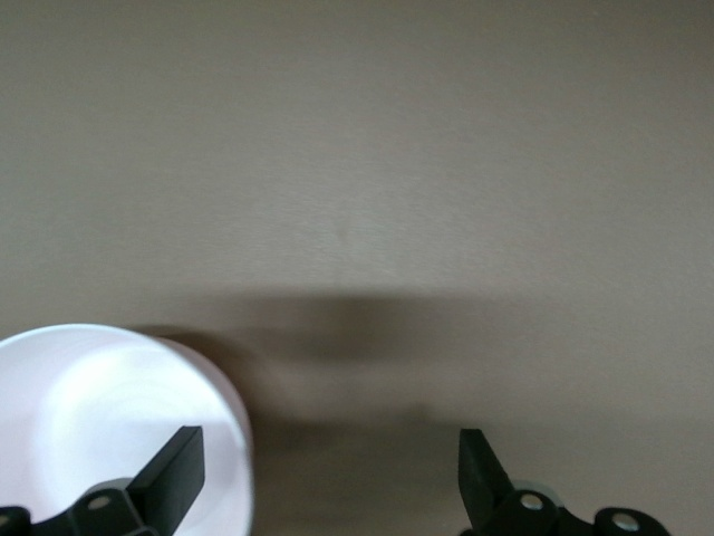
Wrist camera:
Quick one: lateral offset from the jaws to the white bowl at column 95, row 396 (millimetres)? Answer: left: 109 mm
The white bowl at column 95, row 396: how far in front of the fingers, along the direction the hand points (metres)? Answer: 0.029 m
